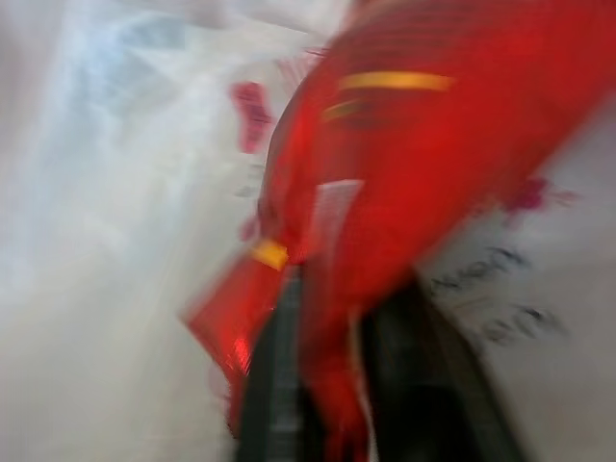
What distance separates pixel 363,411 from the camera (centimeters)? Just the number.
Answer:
6.6
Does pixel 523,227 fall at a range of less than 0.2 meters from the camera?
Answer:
yes
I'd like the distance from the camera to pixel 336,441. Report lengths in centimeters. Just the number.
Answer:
6.3
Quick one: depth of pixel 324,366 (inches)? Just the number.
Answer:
2.5
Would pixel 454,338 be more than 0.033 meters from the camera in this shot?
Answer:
yes
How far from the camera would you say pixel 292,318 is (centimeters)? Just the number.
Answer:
6.7
